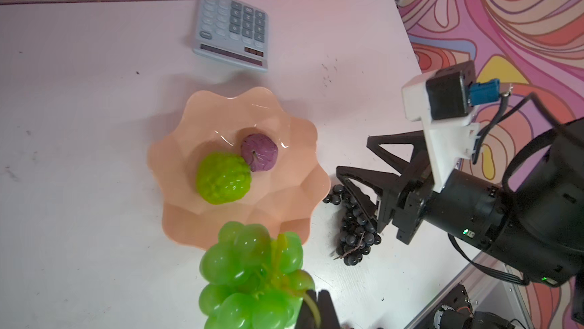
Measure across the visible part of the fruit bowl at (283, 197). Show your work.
Real span ≈ 23.6 cm
Endpoints: (153, 173), (317, 161)
Span in the image = √((317 − 153)² + (173 − 161)²) = 164 px
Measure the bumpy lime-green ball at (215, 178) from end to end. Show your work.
Real span ≈ 7.1 cm
Endpoints: (196, 178), (250, 178)
Span in the image = 250 − 196 = 54 px
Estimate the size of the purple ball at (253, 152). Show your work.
Real span ≈ 5.6 cm
Endpoints: (240, 152), (277, 152)
Span in the image = 277 − 240 = 37 px
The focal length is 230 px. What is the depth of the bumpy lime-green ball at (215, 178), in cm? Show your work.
Distance = focal length × real span ÷ span in the image = 230 × 7.1 ÷ 54 = 30.2 cm
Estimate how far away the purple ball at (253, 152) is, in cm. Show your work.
Distance = focal length × real span ÷ span in the image = 230 × 5.6 ÷ 37 = 34.8 cm
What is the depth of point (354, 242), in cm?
39.6
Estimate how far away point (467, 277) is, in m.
0.575
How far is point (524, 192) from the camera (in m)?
0.164
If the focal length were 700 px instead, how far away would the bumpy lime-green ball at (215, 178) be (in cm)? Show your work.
Distance = focal length × real span ÷ span in the image = 700 × 7.1 ÷ 54 = 92.0 cm
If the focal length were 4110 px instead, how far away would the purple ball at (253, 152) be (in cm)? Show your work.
Distance = focal length × real span ÷ span in the image = 4110 × 5.6 ÷ 37 = 622.1 cm
